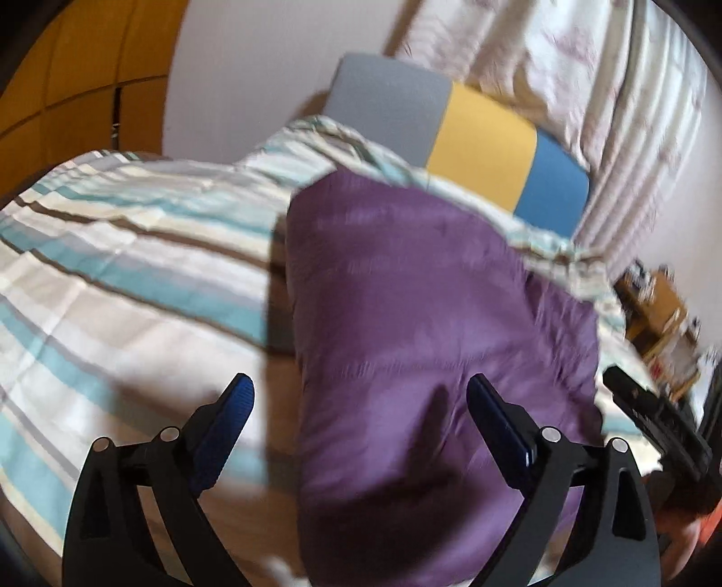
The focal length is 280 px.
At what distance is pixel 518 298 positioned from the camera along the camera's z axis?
18.4 cm

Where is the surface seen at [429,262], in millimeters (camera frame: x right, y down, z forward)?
(41, -24, 162)

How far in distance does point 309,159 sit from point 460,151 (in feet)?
1.872

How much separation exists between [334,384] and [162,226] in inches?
11.06

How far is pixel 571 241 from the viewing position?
998mm

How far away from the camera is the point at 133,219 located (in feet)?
0.779

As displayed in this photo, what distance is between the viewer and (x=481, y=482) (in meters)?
0.091

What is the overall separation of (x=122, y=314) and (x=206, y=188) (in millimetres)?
224

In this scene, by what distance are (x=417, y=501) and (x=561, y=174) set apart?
4.193 ft

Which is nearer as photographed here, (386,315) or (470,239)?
(386,315)

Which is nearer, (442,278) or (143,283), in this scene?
(442,278)

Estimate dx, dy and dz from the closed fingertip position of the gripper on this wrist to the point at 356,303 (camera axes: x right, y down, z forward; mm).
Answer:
(-2, -34, 5)

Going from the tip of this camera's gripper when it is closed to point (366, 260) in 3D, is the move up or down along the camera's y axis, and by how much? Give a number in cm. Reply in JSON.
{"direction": "up", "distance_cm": 5.8}

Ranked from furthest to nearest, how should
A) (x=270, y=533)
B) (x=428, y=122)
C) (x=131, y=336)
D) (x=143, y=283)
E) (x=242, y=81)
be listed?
(x=242, y=81)
(x=428, y=122)
(x=143, y=283)
(x=131, y=336)
(x=270, y=533)

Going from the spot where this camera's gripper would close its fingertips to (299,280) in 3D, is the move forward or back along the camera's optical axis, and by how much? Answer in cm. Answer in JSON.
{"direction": "forward", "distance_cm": 4.4}

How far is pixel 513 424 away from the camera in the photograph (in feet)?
0.244

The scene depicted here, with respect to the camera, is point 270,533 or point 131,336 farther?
point 131,336

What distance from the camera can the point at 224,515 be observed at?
0.352 feet

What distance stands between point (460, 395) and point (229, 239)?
0.264 m

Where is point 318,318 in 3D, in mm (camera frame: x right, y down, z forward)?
(-22, 8, 142)

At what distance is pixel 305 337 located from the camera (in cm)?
14.3

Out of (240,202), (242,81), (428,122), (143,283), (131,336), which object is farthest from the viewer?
(242,81)

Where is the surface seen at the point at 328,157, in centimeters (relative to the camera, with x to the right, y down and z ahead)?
(-8.2, -35.2, 60.9)

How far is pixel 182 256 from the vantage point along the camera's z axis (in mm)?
231

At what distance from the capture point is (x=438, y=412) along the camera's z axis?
0.110 meters

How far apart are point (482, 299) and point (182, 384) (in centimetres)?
20.1

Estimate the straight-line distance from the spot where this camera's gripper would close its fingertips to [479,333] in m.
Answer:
0.066
